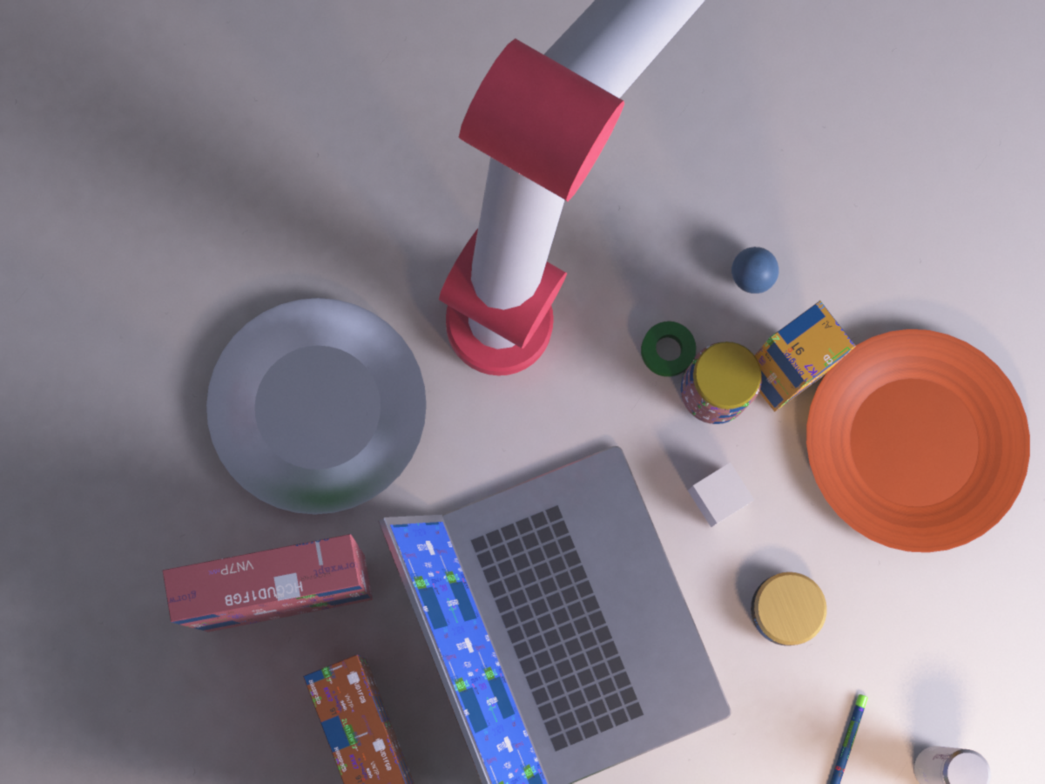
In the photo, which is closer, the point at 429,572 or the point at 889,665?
the point at 429,572

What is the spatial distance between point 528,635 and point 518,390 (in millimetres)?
292

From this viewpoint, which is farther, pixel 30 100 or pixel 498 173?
pixel 30 100

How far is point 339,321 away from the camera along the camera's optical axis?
2.128 meters

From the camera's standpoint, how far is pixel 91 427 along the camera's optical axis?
2110 mm

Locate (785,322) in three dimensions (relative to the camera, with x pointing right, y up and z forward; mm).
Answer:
(320, 84, 2160)

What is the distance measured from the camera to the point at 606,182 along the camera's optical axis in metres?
2.182

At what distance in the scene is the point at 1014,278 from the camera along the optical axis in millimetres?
2179

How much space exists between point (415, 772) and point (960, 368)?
2.650 ft

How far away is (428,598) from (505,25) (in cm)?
74.5

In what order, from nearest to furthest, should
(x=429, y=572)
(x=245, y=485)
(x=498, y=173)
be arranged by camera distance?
(x=498, y=173) → (x=429, y=572) → (x=245, y=485)

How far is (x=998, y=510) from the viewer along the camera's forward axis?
2107 mm

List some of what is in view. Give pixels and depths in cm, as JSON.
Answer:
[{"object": "can", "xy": [788, 609], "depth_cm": 206.6}, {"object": "cube", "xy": [720, 495], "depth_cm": 206.9}]

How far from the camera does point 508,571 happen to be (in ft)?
6.839

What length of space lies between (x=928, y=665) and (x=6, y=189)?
124.3 centimetres

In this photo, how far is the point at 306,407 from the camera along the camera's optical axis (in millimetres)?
2118

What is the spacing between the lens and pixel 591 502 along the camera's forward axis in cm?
210.3

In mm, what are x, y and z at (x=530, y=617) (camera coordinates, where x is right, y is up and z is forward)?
(10, -263, 2076)
